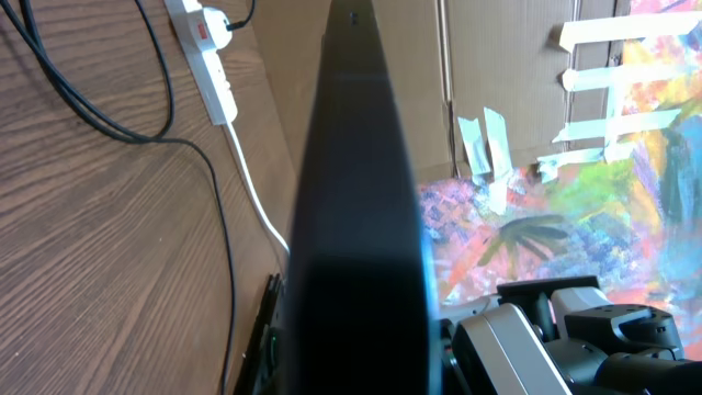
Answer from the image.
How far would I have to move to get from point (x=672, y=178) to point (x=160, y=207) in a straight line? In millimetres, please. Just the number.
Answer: 1320
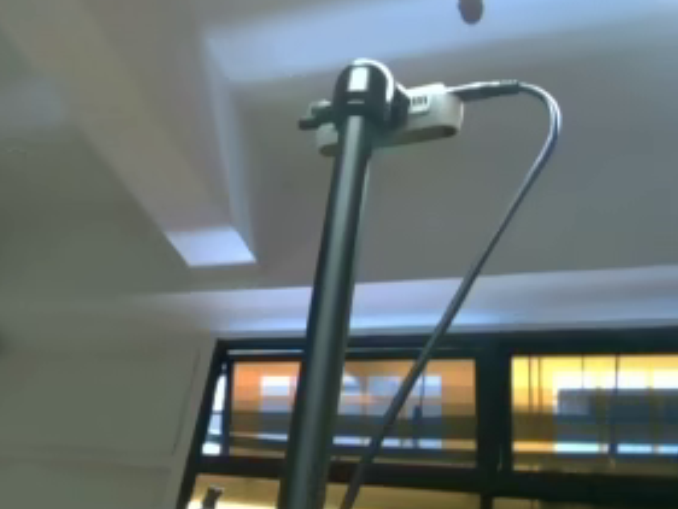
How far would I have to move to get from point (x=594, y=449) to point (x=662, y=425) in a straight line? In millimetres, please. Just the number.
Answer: 224
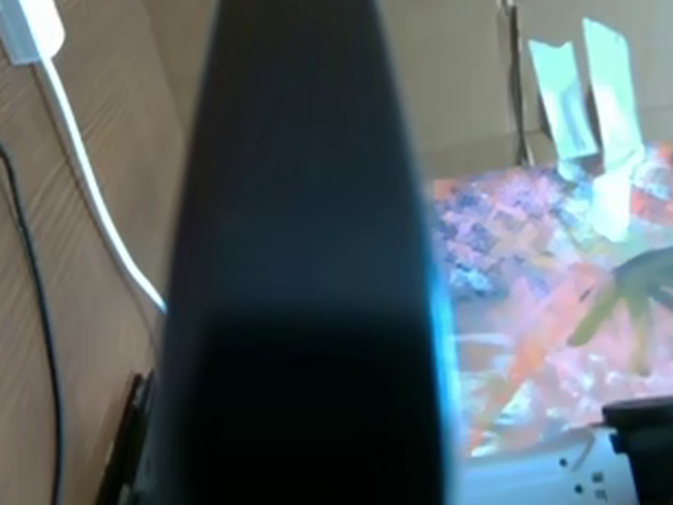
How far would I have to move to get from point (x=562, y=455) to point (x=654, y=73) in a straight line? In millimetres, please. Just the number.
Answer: 632
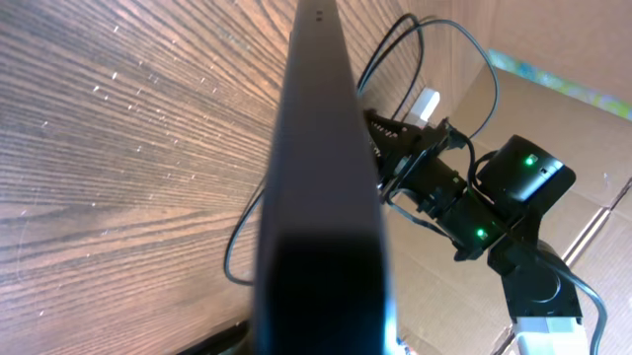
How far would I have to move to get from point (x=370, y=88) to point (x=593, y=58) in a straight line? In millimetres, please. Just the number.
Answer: 597
